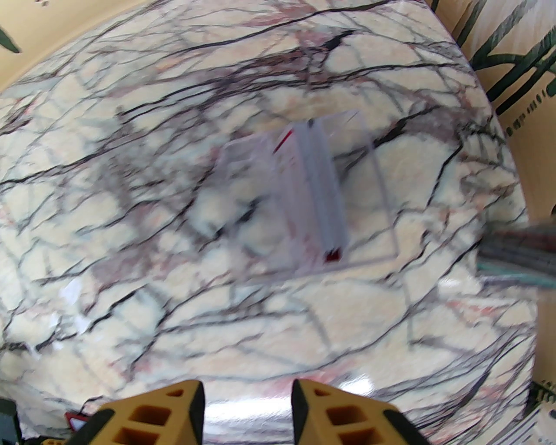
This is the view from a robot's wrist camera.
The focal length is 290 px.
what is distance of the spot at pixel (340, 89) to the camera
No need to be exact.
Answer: approx. 25 cm
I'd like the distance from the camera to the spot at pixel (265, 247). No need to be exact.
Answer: approx. 24 cm
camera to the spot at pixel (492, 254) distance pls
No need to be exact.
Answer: approx. 19 cm
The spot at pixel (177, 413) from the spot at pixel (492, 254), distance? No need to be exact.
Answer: approx. 27 cm
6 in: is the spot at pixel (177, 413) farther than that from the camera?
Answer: no
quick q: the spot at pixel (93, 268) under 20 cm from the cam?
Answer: no
